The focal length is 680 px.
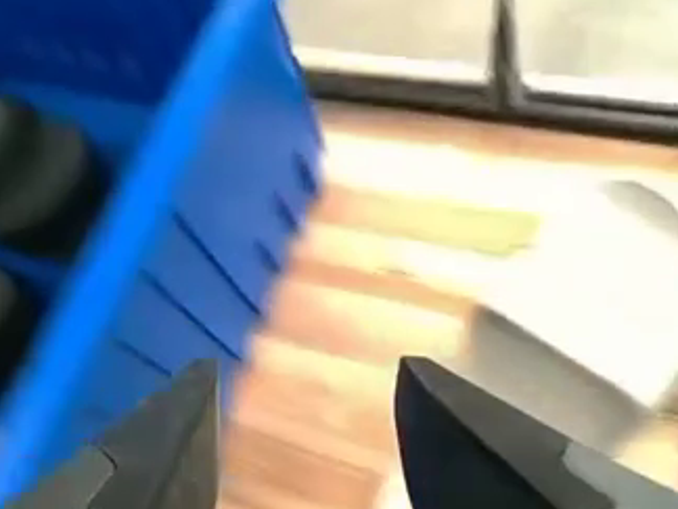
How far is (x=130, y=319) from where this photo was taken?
11.46 inches

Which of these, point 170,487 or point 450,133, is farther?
point 450,133

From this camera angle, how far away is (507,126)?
1.554ft

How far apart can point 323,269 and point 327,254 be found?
0.01m

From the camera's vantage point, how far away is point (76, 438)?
0.880 feet

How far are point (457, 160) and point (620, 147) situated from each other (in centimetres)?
9.8

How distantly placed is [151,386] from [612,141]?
32.1 cm

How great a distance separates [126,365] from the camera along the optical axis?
0.972ft

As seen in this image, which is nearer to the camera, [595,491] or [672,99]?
[595,491]

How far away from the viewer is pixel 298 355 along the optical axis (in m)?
0.44

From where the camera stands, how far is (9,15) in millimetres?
483

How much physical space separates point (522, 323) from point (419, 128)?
0.16m

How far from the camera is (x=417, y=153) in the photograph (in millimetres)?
479

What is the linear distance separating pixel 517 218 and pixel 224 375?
208mm

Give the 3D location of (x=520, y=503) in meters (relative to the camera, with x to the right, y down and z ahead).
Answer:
(0.018, 0.025, 0.070)

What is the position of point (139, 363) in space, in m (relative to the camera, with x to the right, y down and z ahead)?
(-0.093, 0.051, 0.306)

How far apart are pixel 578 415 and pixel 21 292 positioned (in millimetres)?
352

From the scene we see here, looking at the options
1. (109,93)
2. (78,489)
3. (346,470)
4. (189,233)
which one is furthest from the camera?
(109,93)

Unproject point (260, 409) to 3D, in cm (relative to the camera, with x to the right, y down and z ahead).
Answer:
(-5.0, 9.8, 42.6)

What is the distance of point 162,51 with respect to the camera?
46.2 centimetres

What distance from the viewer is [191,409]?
82 millimetres

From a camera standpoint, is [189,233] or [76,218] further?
[76,218]

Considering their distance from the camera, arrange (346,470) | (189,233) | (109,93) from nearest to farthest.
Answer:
(189,233) → (346,470) → (109,93)
